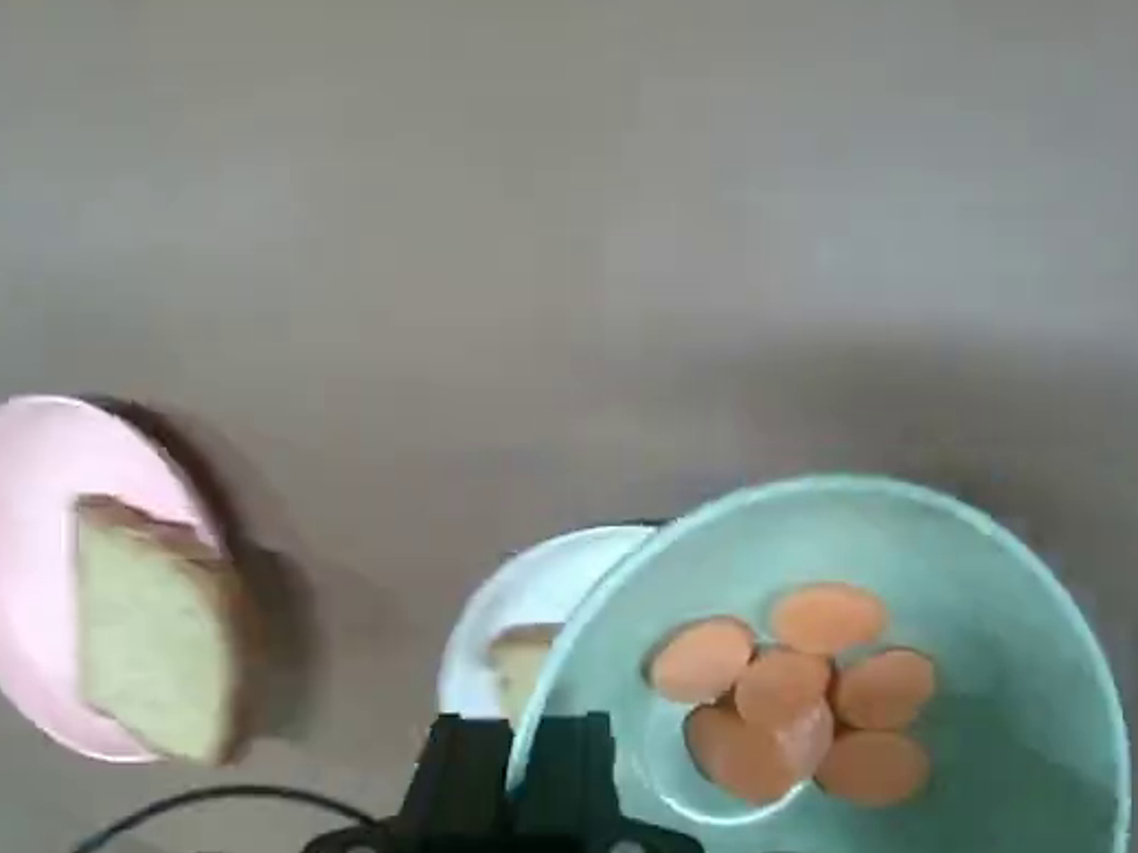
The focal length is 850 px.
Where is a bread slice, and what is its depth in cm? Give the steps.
Pixel: (163, 626)
Edges: (160, 521), (165, 753)
Size in the image = sqrt((165 - 160)^2 + (753 - 521)^2) = 232 px
True size ≈ 11.3 cm
Depth = focal length * true size / size in the image = 850 * 11.3 / 232 = 41.4 cm
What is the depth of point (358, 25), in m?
0.350
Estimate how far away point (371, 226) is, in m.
0.366
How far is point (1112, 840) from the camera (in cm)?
14.4
